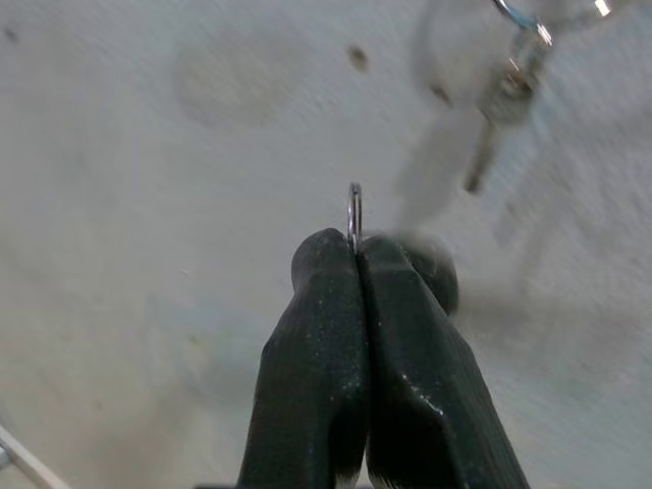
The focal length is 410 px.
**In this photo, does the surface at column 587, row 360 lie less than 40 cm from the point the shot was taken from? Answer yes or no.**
yes

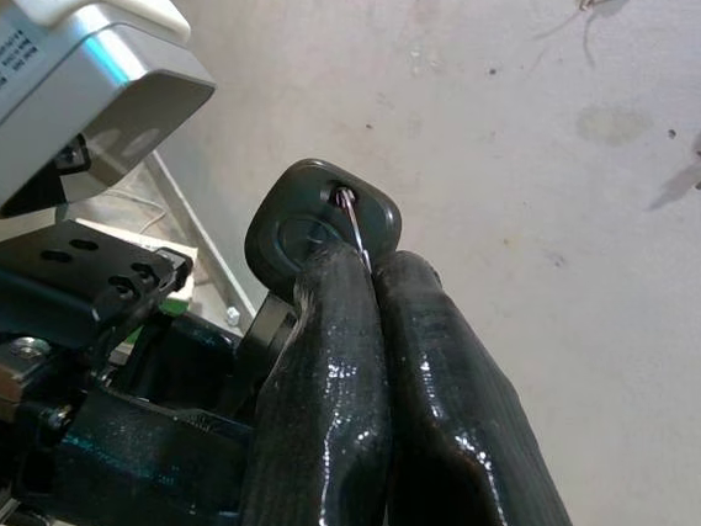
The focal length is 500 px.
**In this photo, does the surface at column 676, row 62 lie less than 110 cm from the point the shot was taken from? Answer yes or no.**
yes

